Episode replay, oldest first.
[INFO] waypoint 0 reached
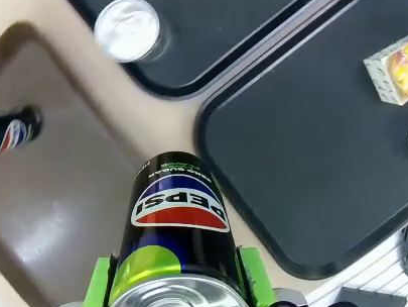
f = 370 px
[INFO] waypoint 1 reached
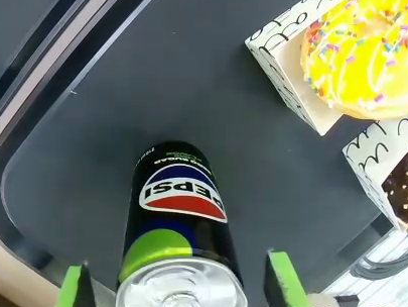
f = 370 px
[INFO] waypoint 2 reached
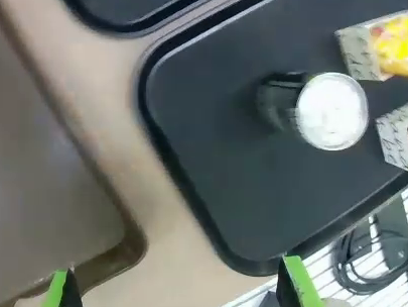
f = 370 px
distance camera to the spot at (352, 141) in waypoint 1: 24.5 cm
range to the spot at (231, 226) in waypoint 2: 36.6 cm
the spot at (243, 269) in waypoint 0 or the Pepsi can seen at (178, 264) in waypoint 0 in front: the Pepsi can seen at (178, 264) in waypoint 0
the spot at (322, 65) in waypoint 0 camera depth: 38.3 cm
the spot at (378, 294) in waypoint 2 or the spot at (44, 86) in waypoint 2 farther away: the spot at (378, 294) in waypoint 2
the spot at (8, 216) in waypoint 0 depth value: 45.6 cm
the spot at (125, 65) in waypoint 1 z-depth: 20.7 cm
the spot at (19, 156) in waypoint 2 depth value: 31.6 cm
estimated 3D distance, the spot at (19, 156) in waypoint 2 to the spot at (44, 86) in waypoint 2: 7.1 cm
